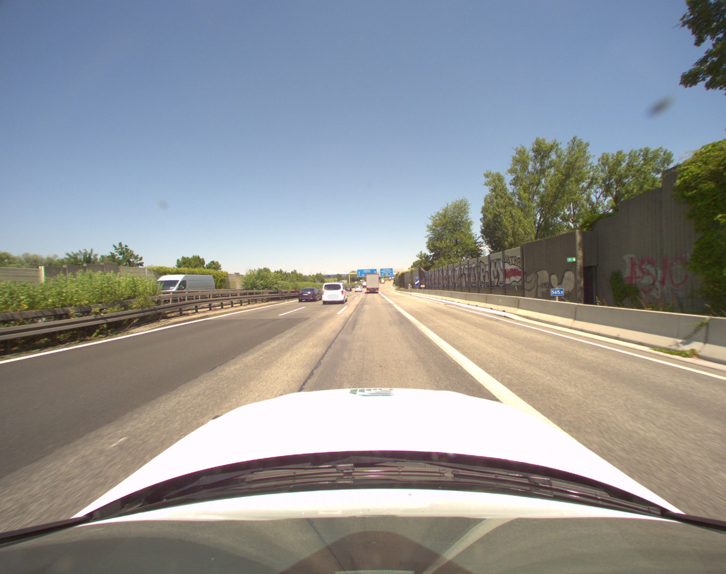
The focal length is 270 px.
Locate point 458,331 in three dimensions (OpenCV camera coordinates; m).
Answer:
(3.02, 1.50, 9.02)

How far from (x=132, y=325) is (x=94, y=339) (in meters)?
1.71

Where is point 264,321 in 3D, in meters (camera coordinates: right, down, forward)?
(-4.86, 1.68, 12.76)

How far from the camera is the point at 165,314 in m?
13.0

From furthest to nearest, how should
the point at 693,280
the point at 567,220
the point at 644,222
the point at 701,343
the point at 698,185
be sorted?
the point at 567,220, the point at 644,222, the point at 693,280, the point at 698,185, the point at 701,343

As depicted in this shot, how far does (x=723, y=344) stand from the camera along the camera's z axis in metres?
5.12

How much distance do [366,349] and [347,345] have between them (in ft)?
1.85

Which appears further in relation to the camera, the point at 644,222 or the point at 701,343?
the point at 644,222

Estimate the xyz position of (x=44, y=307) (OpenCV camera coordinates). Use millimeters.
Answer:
(-9784, 665, 8224)

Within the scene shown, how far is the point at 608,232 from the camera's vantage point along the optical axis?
10.4 metres

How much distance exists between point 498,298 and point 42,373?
1632cm

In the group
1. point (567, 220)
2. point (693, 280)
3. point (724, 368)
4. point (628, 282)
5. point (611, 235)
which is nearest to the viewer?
point (724, 368)

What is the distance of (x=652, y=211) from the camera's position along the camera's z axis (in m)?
8.57

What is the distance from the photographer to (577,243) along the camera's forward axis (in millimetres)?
10478

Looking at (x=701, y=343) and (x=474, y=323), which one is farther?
(x=474, y=323)

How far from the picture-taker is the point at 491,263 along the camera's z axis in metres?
18.2

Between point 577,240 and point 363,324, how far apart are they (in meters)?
8.85

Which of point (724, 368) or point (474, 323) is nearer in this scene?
point (724, 368)

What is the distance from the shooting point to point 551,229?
129 ft

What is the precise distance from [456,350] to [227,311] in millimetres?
15321

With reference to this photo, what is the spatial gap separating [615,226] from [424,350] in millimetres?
9368

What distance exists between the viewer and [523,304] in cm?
1215

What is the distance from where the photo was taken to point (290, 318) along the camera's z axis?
44.2 ft
